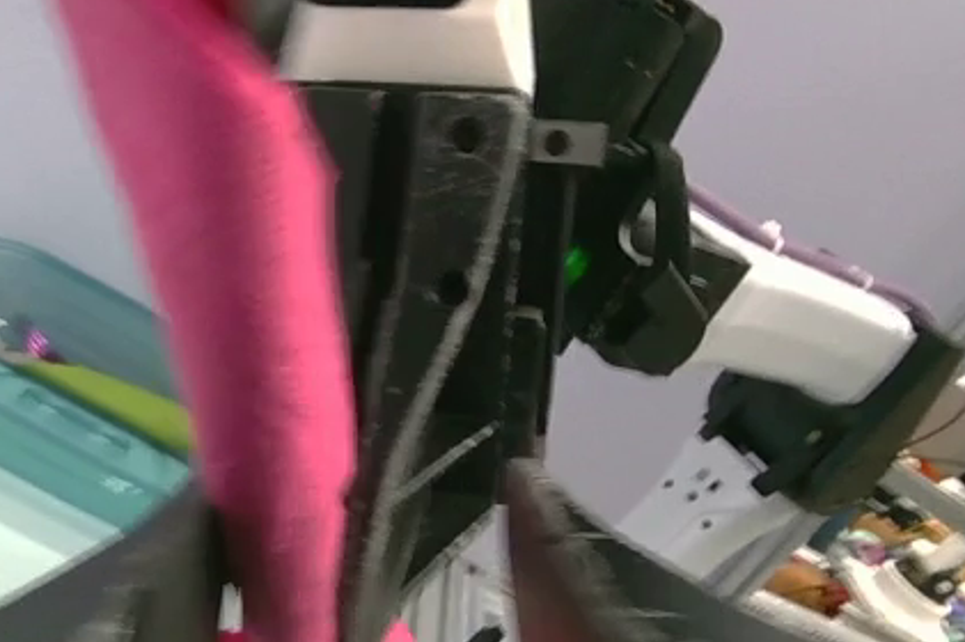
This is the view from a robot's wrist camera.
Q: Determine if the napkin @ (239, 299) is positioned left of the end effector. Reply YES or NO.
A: YES
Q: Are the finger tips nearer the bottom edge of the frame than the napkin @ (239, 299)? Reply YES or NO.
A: YES
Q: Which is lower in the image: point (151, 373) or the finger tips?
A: the finger tips
